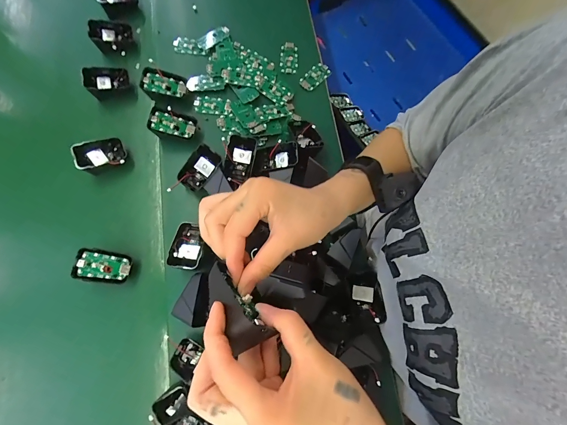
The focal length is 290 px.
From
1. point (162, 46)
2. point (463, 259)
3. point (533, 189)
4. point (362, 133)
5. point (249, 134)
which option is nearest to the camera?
point (533, 189)

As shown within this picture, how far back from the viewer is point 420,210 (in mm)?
262

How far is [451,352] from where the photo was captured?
0.754ft

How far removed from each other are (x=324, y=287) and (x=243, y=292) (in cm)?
20.5

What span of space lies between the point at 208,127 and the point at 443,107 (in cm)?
35.0

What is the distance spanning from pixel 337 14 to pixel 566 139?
89.3 cm

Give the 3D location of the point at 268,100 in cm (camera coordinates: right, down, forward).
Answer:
(-2.6, -19.4, 50.0)

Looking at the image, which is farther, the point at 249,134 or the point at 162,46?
the point at 162,46

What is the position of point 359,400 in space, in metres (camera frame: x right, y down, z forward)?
(0.051, 0.128, 0.195)

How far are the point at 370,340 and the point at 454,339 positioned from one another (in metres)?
0.170

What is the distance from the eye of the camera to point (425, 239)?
0.829ft

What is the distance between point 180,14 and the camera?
0.561 meters

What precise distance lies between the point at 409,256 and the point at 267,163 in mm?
264

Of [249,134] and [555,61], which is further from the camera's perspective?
[249,134]

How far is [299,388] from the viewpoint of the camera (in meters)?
0.184

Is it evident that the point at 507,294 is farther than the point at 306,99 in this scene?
No

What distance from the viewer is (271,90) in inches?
19.69

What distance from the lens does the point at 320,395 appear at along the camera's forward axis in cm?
18.6

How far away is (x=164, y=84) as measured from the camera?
0.475 m

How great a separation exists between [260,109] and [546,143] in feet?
1.289

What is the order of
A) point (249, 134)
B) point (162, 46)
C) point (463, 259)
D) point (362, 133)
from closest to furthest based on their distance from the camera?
point (463, 259) → point (249, 134) → point (162, 46) → point (362, 133)

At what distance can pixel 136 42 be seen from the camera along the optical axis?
542mm

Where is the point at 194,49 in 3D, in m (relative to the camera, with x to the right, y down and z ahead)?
(-0.163, -0.299, 0.529)
